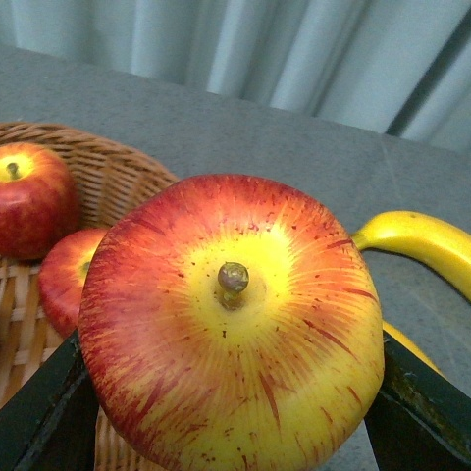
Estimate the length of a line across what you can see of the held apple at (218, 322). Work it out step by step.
Actual size ≈ 5.9 cm
Endpoints: (80, 322), (382, 322)
Size in pixels = 382 − 80 = 302 px
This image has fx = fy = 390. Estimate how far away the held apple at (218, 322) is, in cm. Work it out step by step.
Depth = focal length × actual size ÷ size in pixels = 390 × 5.9 ÷ 302 = 7.6 cm
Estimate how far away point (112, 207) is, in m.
0.293
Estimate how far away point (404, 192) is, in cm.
43.5
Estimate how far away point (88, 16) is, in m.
0.477
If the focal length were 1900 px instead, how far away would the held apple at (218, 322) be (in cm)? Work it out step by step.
Depth = focal length × actual size ÷ size in pixels = 1900 × 5.9 ÷ 302 = 37.1 cm
